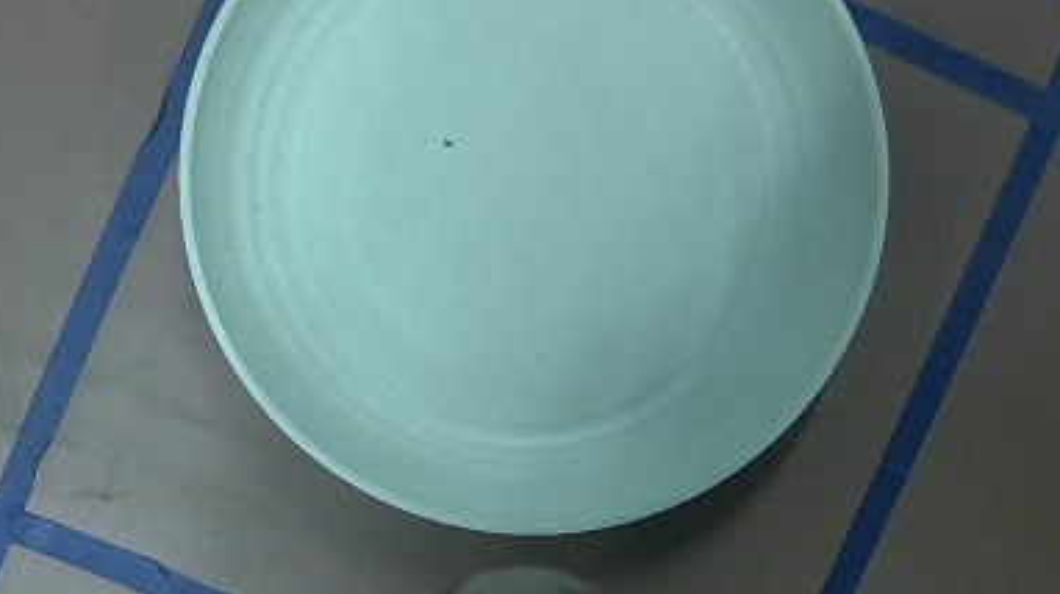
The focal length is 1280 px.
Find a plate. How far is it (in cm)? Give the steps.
Position in the image: (531, 154)
Edges: (181, 177), (886, 177)
Apparent span = 886 - 181 = 705 px
Real span ~ 20.0 cm
Distance from the camera = focal length * real span / apparent span = 1280 * 20.0 / 705 = 36.3 cm
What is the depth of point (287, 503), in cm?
38.6
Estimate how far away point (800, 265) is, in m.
0.378
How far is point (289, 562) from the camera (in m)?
0.387
